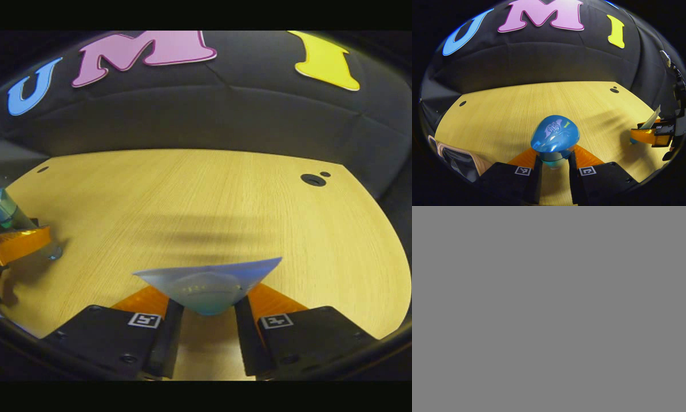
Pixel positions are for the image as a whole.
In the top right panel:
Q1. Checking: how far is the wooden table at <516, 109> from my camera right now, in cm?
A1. 29.9 centimeters or so.

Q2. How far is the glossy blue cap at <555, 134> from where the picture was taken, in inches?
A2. Around 3.3 inches.

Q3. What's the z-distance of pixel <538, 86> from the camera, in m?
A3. The depth is 0.432 meters.

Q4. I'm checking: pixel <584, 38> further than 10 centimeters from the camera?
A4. yes

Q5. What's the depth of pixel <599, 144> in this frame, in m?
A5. Roughly 0.172 meters.

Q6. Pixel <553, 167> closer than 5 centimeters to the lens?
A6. no

